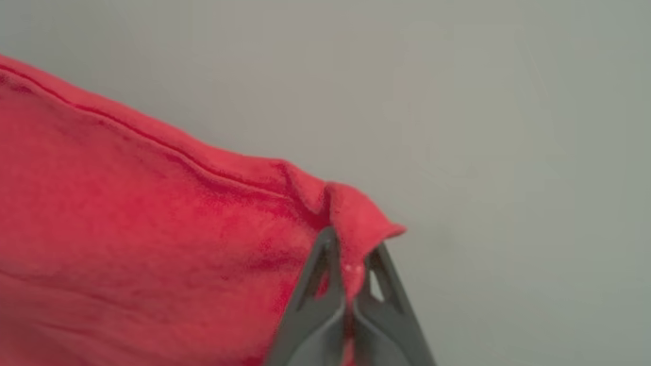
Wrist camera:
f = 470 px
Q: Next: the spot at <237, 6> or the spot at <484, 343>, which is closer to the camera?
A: That's the spot at <237, 6>.
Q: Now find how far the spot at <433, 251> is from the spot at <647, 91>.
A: I get 0.169 m.
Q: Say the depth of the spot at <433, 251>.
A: The spot at <433, 251> sits about 0.342 m away.
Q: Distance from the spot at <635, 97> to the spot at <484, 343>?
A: Close to 0.226 m.
